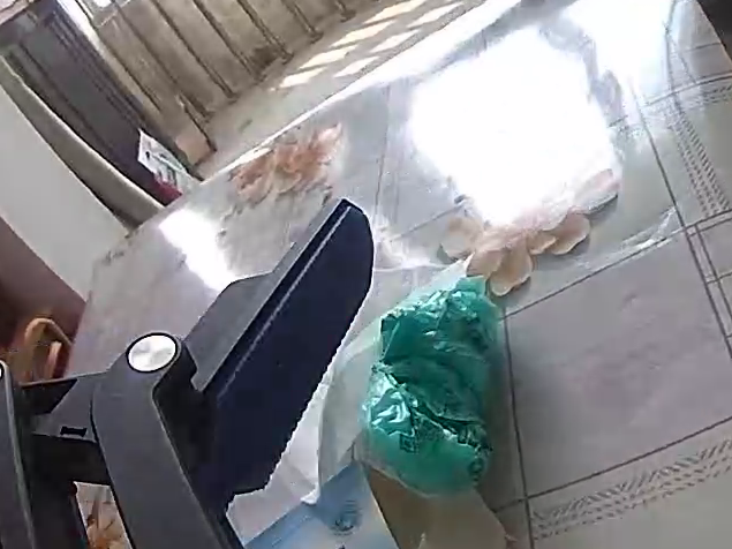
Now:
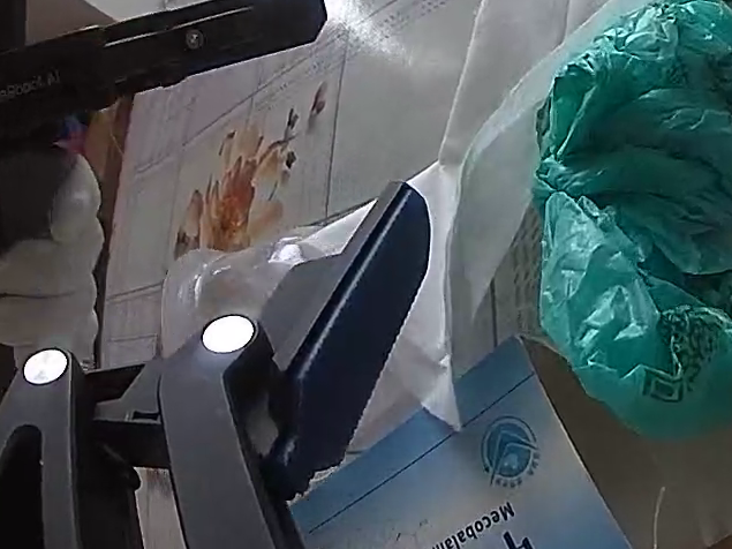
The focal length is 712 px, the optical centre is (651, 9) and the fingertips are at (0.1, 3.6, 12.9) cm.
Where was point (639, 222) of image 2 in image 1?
[418, 392]
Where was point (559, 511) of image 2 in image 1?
[370, 548]
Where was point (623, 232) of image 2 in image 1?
[406, 391]
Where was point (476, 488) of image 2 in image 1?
[326, 535]
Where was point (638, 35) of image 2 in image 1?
[426, 304]
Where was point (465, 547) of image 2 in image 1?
out of view
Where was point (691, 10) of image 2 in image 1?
[459, 295]
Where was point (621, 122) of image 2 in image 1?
[412, 344]
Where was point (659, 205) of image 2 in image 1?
[430, 386]
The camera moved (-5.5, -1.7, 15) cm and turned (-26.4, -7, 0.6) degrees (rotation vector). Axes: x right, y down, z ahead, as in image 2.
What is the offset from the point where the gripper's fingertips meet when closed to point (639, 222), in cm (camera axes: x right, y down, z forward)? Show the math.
Match in image 1: (418, 392)
Lens distortion: too large to triangulate
Depth by eye ≈ 13.5 cm
Right of the camera ≈ -0.2 cm
Down from the camera ≈ 4.2 cm
From the fingertips = (right, down, depth) − fingertips = (-0.2, 4.2, 13.5) − (0.1, 3.6, 12.9) = (-0.3, 0.6, 0.6) cm
Between the fingers? yes
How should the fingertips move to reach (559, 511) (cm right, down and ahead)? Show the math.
Match in image 1: (370, 548)
Lens distortion: too large to triangulate
Depth by eye ≈ 12.5 cm
Right of the camera ≈ -2.0 cm
Down from the camera ≈ 10.9 cm
From the fingertips = (right, down, depth) − fingertips = (-2.0, 10.9, 12.5) − (0.1, 3.6, 12.9) = (-2.1, 7.3, -0.4) cm
Between the fingers? no
